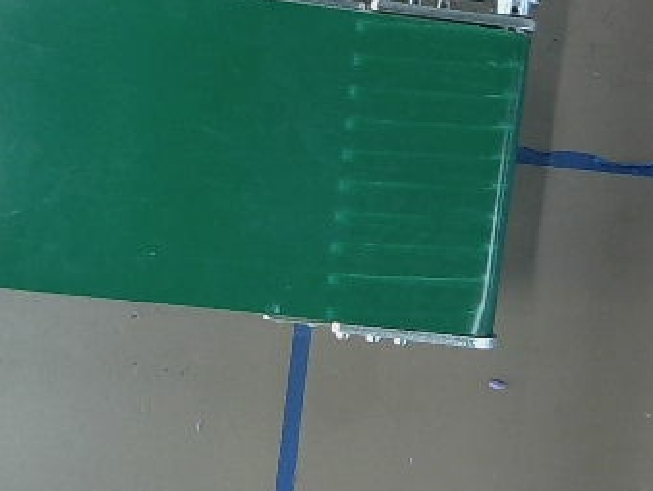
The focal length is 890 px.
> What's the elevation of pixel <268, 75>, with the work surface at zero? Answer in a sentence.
Relative to the work surface, the height of pixel <268, 75> is 0.069 meters.
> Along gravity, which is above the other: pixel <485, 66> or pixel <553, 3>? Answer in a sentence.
Of pixel <485, 66> and pixel <553, 3>, pixel <485, 66> is higher.
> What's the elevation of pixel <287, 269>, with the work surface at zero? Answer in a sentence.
Pixel <287, 269> is 0.069 meters above the work surface.
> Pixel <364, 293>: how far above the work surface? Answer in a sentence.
Pixel <364, 293> is 0.069 meters above the work surface.
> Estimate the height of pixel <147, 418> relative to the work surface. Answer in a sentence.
Relative to the work surface, the height of pixel <147, 418> is 0.000 meters.
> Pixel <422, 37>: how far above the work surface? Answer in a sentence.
Relative to the work surface, the height of pixel <422, 37> is 0.070 meters.
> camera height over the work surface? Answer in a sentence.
The lens's height over the work surface is 0.491 meters.
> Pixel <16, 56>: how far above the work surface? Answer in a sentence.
Relative to the work surface, the height of pixel <16, 56> is 0.068 meters.
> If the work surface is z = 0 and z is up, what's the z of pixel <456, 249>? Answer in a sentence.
Relative to the work surface, the height of pixel <456, 249> is 0.069 meters.
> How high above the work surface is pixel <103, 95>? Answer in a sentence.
Relative to the work surface, the height of pixel <103, 95> is 0.068 meters.
